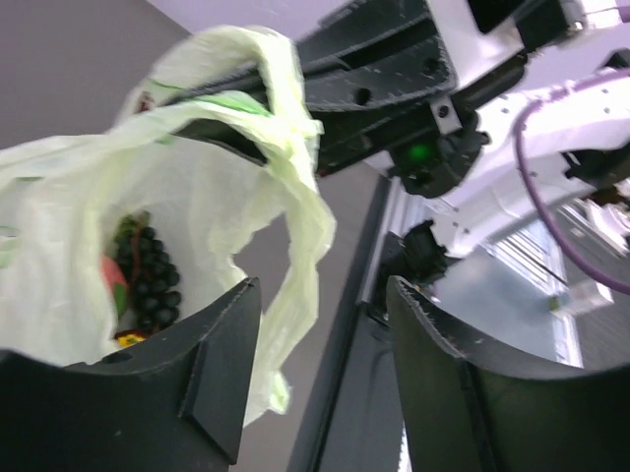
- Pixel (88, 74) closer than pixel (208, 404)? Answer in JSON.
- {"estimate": false}
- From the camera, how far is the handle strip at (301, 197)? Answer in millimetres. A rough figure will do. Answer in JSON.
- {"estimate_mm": 151}
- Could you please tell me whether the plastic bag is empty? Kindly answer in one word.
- No
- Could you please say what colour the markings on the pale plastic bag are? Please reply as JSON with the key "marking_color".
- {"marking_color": "green"}
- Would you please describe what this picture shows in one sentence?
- A black robot gripper holds up a thin, pale plastic bag with a cluster of dark, round, grape-like items and some red and yellow things inside, while another black gripper's fingers show at the bottom edge.
